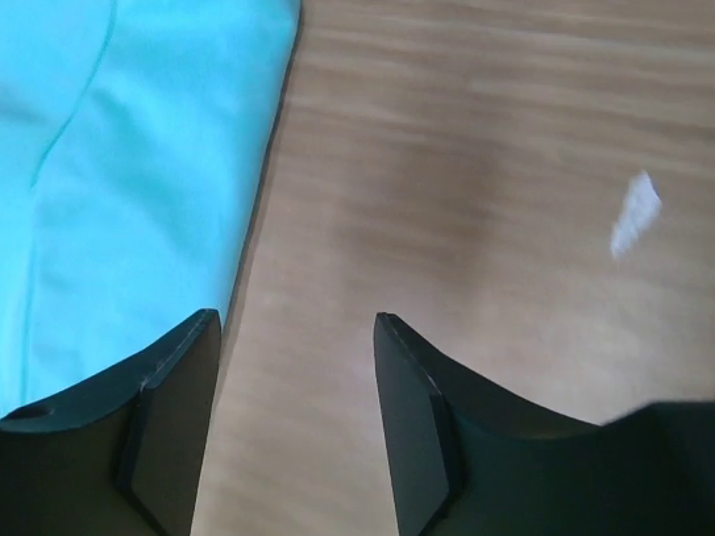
The physical width of the small white label comes out to 1.1cm.
From one end to the other, the small white label is roughly 2.7cm.
In camera coordinates, the cloth has a depth of 24.2cm.
The small white label is at a depth of 17.7cm.
